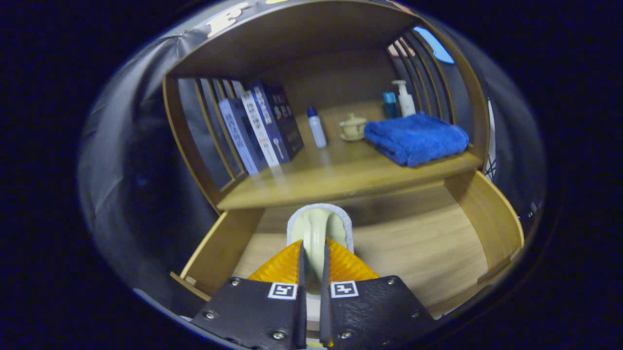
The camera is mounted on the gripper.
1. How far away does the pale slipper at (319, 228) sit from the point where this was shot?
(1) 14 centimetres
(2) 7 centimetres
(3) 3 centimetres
(1)
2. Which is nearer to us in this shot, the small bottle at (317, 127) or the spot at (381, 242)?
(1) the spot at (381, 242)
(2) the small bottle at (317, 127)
(1)
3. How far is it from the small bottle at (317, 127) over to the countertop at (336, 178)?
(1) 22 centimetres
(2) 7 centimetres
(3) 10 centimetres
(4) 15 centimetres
(1)
